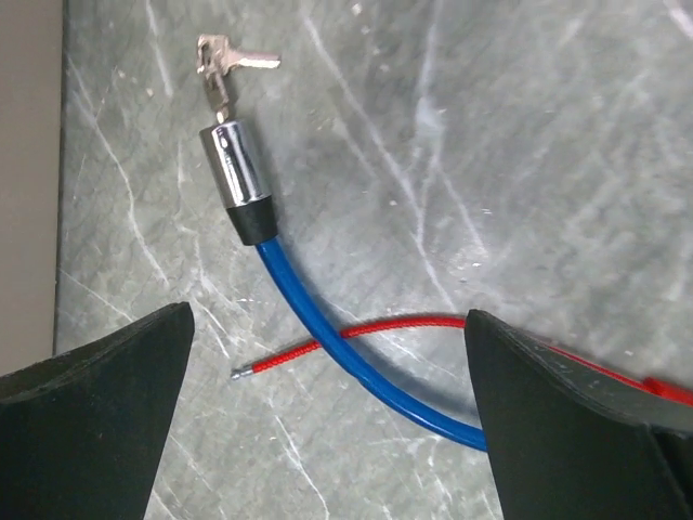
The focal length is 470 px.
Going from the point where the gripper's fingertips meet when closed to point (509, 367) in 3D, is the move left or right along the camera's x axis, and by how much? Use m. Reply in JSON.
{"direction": "right", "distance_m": 0.043}

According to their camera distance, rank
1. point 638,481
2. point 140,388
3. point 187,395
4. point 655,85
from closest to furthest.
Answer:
point 638,481 → point 140,388 → point 655,85 → point 187,395

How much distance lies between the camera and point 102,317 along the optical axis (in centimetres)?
27.8

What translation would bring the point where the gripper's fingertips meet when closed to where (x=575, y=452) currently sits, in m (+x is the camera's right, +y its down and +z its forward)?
(0.044, 0.014, -0.071)

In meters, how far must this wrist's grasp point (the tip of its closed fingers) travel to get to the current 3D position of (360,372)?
0.121

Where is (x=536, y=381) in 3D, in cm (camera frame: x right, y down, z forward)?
(3.8, 2.5, 9.4)

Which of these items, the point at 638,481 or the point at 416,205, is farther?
the point at 416,205

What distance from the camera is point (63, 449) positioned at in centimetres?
8.2

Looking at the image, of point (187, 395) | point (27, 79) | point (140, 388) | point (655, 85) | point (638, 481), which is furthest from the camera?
point (187, 395)

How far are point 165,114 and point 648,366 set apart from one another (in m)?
0.306

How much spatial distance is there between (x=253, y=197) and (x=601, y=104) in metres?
0.178

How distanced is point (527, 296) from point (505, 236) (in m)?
0.038

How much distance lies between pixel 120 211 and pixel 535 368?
0.236 metres

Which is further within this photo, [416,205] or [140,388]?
[416,205]

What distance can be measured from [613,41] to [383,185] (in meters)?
0.129

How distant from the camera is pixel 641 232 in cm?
24.8

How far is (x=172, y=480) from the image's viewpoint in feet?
1.029

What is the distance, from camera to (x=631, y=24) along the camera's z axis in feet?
0.717

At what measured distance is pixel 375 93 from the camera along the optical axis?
0.766 feet

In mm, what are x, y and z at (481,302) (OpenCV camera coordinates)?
(76, 24, 265)

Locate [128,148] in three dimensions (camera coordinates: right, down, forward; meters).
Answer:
(-0.115, -0.059, 0.247)

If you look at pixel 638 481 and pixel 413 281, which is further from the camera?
pixel 413 281

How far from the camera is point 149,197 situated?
254 millimetres

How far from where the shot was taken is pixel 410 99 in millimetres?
233

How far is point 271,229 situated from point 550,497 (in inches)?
7.16

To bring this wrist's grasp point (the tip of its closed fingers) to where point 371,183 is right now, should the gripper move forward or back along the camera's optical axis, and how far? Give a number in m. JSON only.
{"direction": "forward", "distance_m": 0.098}

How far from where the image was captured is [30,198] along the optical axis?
0.723ft
